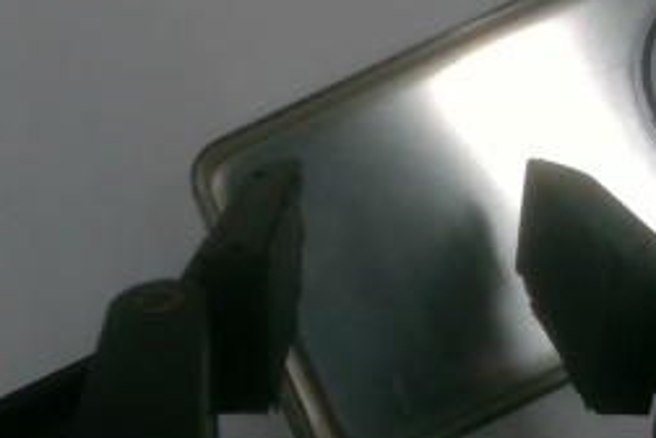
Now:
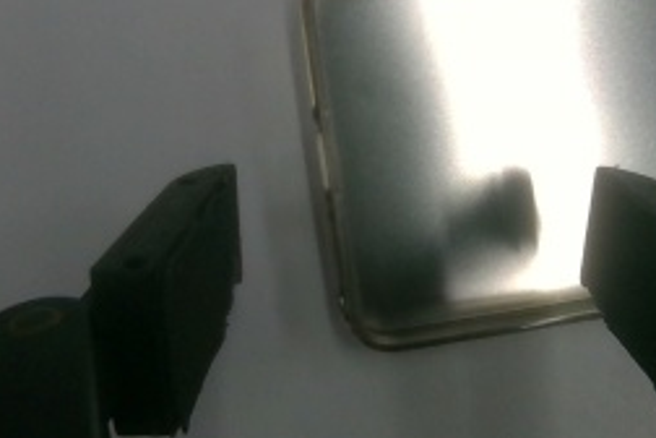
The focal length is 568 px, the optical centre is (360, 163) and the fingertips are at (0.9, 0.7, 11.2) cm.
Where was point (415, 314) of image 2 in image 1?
[386, 434]
